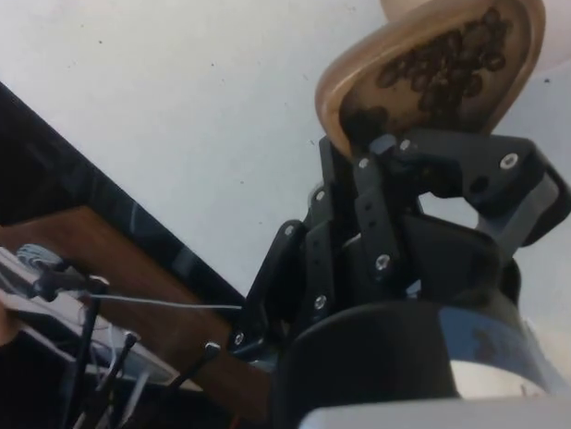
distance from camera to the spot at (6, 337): 165cm
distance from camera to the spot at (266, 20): 40cm
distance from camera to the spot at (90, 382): 165cm
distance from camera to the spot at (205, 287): 95cm
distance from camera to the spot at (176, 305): 101cm
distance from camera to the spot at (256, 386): 123cm
